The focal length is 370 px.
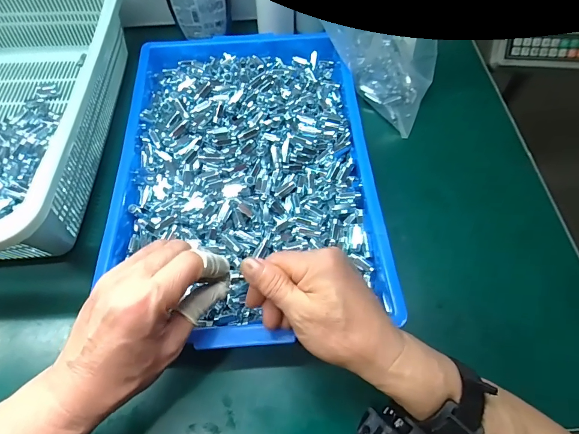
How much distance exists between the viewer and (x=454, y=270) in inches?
15.57

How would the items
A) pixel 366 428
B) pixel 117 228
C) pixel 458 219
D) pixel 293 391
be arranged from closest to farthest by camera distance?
pixel 366 428 → pixel 293 391 → pixel 117 228 → pixel 458 219

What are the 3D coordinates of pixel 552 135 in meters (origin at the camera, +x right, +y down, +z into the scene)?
(1.014, -0.316, 1.412)

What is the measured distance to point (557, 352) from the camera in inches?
12.89

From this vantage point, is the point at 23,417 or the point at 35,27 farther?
the point at 35,27

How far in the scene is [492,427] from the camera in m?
0.262

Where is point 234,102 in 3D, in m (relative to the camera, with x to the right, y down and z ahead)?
(-0.066, -0.138, 0.442)

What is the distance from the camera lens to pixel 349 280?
0.273m

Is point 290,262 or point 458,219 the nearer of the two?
point 290,262

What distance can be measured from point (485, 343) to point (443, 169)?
0.723 ft

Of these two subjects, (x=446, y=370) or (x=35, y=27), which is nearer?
(x=446, y=370)

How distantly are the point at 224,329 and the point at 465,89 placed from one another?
18.63 inches

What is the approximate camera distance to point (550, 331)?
337 mm

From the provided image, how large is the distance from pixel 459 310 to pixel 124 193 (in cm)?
38.0

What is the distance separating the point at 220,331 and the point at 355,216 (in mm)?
183

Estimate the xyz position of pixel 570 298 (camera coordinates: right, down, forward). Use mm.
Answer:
(271, 78, 353)

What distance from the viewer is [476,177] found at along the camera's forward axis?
1.525ft

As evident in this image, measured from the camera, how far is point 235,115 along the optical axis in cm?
43.8

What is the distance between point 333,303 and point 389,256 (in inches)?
4.66

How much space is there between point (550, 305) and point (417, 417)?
0.614 ft

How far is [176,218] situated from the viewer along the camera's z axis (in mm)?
395

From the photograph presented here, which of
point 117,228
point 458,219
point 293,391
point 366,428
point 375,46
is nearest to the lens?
point 366,428

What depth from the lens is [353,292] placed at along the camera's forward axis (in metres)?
0.269
